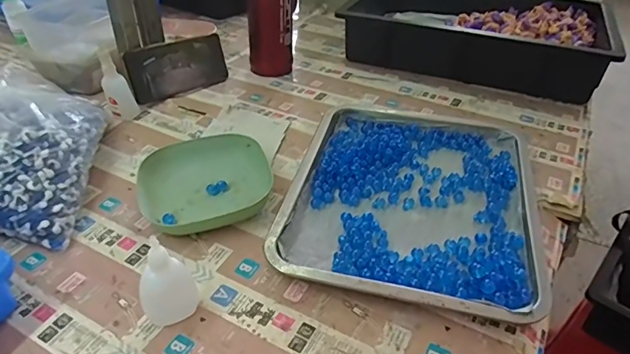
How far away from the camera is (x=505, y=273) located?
423 millimetres

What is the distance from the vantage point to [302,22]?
1.019 metres

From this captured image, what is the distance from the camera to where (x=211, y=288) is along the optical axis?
0.429 meters

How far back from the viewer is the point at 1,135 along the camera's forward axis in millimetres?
475

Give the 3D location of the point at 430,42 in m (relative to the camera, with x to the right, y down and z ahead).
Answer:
(0.192, -0.223, 0.759)

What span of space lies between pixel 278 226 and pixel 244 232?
4.3 cm

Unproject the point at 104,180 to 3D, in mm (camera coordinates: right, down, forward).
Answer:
(-255, 4, 554)

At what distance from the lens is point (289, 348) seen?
383 mm

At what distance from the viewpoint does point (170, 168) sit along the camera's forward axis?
53.8 centimetres

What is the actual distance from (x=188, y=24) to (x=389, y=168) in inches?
21.88

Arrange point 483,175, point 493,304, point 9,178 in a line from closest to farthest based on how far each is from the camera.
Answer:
point 493,304 < point 9,178 < point 483,175

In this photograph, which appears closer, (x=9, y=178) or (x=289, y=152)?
(x=9, y=178)

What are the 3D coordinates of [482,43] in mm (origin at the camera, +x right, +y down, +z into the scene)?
(263, -210, 721)

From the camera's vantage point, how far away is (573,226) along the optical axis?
50.9 centimetres

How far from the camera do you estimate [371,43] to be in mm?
805

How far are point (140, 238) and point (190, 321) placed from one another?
4.88 inches

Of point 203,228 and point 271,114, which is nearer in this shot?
point 203,228

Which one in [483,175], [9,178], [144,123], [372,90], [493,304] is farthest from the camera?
[372,90]

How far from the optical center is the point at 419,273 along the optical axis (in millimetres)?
431

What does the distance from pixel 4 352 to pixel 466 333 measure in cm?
38.8

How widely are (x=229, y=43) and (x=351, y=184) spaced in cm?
50.1

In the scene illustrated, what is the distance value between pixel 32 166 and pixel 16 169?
0.014 m
